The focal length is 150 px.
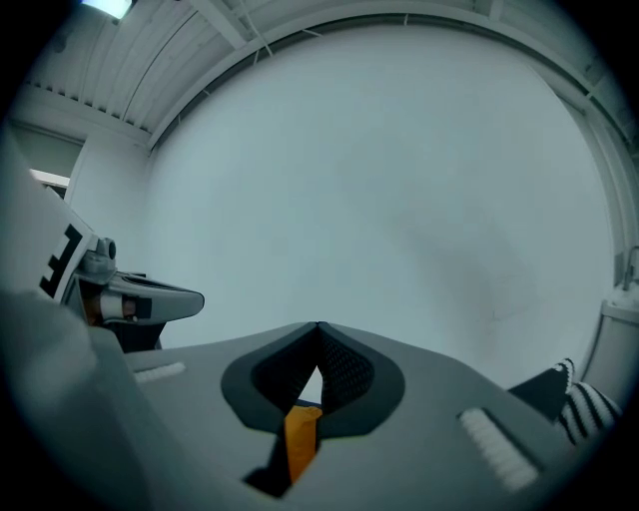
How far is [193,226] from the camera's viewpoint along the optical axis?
593 millimetres

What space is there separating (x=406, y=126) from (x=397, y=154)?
11.6 centimetres

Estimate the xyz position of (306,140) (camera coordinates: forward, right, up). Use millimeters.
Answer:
(433, -42, 371)

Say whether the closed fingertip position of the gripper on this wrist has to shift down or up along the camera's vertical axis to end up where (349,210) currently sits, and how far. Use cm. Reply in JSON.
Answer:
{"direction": "up", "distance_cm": 16.1}

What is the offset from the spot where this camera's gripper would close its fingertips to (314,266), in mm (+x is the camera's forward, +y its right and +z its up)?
(293, -6, 13)

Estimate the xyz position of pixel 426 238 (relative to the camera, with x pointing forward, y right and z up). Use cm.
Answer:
(31.2, 25.6, 3.3)

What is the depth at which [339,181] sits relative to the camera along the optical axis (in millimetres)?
389

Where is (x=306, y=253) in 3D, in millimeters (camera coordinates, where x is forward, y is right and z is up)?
(409, -35, -3)

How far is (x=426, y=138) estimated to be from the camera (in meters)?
0.311

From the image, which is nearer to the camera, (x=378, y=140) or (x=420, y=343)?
(x=420, y=343)

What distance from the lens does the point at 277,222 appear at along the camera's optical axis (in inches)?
17.55

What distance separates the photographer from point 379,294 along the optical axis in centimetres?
34.2

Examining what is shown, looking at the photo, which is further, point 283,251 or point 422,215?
point 283,251

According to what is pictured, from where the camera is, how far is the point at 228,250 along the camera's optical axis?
1.676 feet

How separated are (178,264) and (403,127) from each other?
3.752ft

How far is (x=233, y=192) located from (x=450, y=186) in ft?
2.339

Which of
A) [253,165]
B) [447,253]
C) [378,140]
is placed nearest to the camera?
[447,253]

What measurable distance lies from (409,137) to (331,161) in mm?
240

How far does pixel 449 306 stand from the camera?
0.282 m

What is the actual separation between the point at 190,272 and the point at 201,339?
336mm

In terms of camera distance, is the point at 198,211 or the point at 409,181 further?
the point at 198,211

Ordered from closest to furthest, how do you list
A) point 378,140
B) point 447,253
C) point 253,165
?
point 447,253, point 378,140, point 253,165

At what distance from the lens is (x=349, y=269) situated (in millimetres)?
369

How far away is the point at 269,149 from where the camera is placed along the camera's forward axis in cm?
48.1

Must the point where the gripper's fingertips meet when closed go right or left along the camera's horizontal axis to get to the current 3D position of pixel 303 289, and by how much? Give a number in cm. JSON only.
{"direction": "left", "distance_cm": 3.6}

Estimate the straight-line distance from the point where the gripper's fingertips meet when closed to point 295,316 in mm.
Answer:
338

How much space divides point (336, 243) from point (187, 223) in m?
0.744
